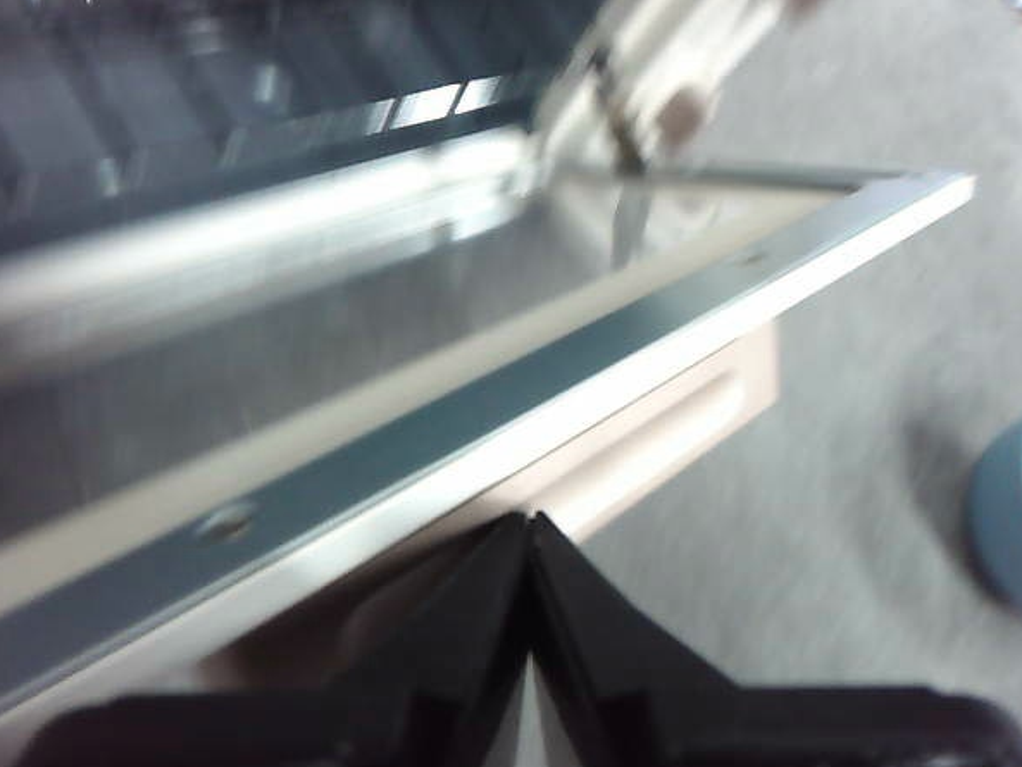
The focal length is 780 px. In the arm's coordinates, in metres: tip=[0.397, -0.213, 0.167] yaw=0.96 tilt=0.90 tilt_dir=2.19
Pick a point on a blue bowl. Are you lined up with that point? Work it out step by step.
Blue bowl: pixel (1017, 542)
Spot straight below the gripper: (343, 680)
Error right in the image ≈ 0.306 m
Error up in the image ≈ 0.070 m
Image right, in the arm's axes = (cos(yaw), sin(yaw)) = (cos(0.96), sin(0.96)) = (0.574, 0.819)
Image up, in the arm's axes = (-sin(yaw), cos(yaw)) = (-0.819, 0.574)
Move = error right × image right + error up × image up = 0.306 × (0.574, 0.819) + 0.070 × (-0.819, 0.574) = (0.118, 0.291) m
Goal = tip + move = (0.397, -0.213) + (0.118, 0.291) = (0.515, 0.078) m
Distance to move = √(0.118² + 0.291²) = 0.314 m
Lined up (within 0.02 m)? 0.314 ≥ 0.02, so no
